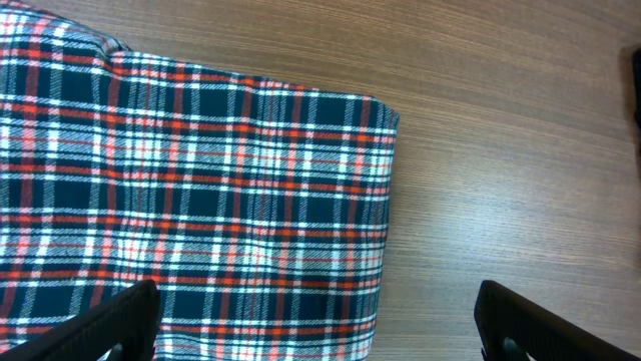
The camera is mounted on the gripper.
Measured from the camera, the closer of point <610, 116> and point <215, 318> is point <215, 318>.
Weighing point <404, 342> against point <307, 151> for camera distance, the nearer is point <307, 151>.
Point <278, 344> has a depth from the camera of 0.23 m.
